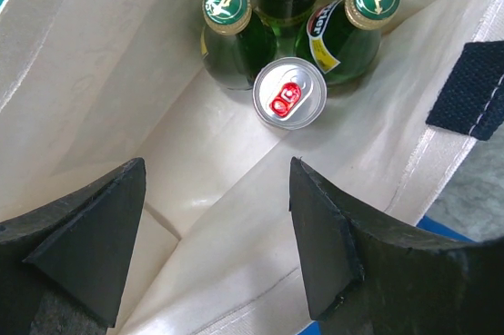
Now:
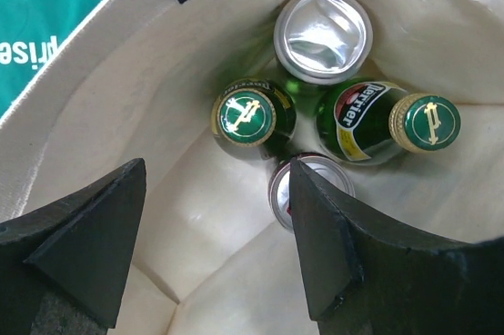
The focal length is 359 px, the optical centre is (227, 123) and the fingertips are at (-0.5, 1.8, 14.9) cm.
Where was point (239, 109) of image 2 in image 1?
out of view
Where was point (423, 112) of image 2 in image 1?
out of view
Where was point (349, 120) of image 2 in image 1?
[318, 28]
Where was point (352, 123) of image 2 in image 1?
[321, 30]
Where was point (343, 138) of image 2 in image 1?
[315, 48]
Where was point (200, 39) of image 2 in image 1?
out of view
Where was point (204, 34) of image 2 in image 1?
out of view
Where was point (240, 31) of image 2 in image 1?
out of view
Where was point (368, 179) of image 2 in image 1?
[346, 99]
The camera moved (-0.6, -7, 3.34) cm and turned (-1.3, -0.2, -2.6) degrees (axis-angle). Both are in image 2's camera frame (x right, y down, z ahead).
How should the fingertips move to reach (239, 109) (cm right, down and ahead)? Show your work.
Same point in image 1: out of view, so can't triangulate
Estimated depth ≈ 16.8 cm
Right of the camera = (x - centre x) · depth / focal length = (239 - 227) · 16.8 / 359 = 0.6 cm
Down from the camera = (y - centre y) · depth / focal length = (109 - 123) · 16.8 / 359 = -0.7 cm
From the fingertips = (right, down, depth) - fingertips = (0.6, -0.7, 16.8) - (-0.5, 1.8, 14.9) = (1.1, -2.5, 1.9) cm
Between the fingers? no
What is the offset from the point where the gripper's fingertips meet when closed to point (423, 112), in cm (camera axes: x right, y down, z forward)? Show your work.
Same point in image 1: out of view, so can't triangulate
Estimated depth ≈ 16.0 cm
Right of the camera = (x - centre x) · depth / focal length = (423 - 227) · 16.0 / 359 = 8.7 cm
Down from the camera = (y - centre y) · depth / focal length = (112 - 123) · 16.0 / 359 = -0.5 cm
From the fingertips = (right, down, depth) - fingertips = (8.7, -0.5, 16.0) - (-0.5, 1.8, 14.9) = (9.2, -2.3, 1.1) cm
Between the fingers? no
